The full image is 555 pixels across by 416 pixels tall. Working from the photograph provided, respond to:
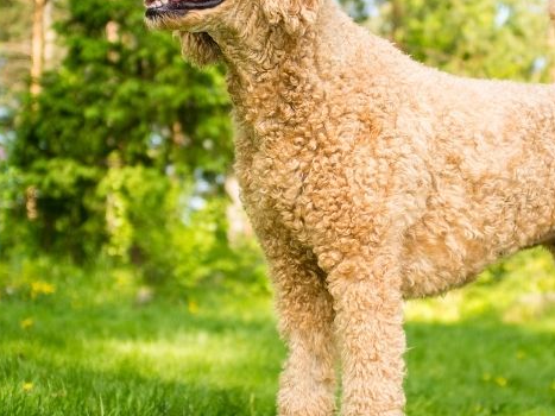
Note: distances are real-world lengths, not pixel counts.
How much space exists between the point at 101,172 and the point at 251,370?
6014 millimetres

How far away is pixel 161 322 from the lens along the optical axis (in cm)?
701

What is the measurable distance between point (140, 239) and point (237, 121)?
741 cm

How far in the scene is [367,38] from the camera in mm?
2787

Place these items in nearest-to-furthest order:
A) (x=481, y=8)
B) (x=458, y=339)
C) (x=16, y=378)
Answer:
(x=16, y=378) < (x=458, y=339) < (x=481, y=8)

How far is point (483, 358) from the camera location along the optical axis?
23.0 ft

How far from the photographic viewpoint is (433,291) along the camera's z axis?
2.89 meters

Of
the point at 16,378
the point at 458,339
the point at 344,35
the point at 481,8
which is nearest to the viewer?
the point at 344,35

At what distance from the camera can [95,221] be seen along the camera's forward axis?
35.5 ft

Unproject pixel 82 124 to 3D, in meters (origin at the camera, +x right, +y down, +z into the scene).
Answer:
(-2.58, -1.12, 10.78)

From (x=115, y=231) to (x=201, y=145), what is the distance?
1.74 m

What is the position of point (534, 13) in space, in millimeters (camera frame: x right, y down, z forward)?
(3735, -2826, 11262)

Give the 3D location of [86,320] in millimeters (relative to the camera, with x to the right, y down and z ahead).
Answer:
(-1526, 894, 6593)

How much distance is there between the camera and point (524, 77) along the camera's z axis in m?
12.2

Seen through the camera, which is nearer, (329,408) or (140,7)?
(329,408)

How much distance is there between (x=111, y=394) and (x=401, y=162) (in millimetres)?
1854

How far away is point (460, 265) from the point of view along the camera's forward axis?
2854mm

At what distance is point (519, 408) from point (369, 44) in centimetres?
316

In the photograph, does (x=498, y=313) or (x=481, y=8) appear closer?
(x=498, y=313)

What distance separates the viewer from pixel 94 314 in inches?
280

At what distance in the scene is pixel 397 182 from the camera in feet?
8.51

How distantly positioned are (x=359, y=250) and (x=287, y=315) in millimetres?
512

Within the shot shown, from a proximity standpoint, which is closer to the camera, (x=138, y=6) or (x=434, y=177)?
(x=434, y=177)
